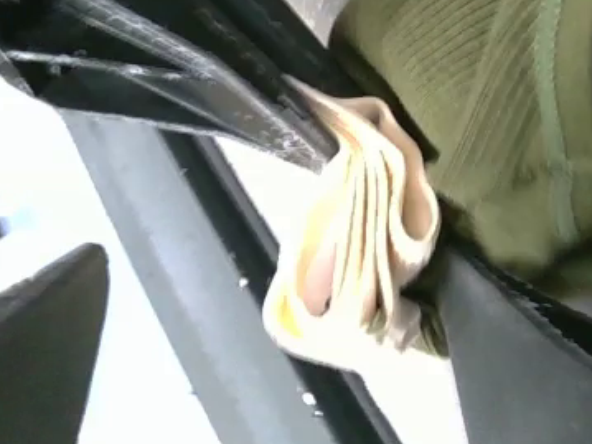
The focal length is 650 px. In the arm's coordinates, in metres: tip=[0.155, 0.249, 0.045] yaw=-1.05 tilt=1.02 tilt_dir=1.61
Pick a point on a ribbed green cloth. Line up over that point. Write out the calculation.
Ribbed green cloth: at (589, 15)
Spot straight below the gripper: (279, 254)
Error right in the image ≈ 0.057 m
Error up in the image ≈ 0.065 m
Image right, in the arm's axes = (cos(yaw), sin(yaw)) = (cos(-1.05), sin(-1.05)) = (0.498, -0.867)
Image up, in the arm's axes = (-sin(yaw), cos(yaw)) = (0.867, 0.498)
Move = error right × image right + error up × image up = 0.057 × (0.498, -0.867) + 0.065 × (0.867, 0.498) = (0.085, -0.017) m
New position = tip + move = (0.155, 0.249) + (0.085, -0.017) = (0.240, 0.232) m
Length of the move = √(0.085² + (-0.017)²) = 0.087 m
Lined up already (within 0.02 m)? 0.087 ≥ 0.02, so no
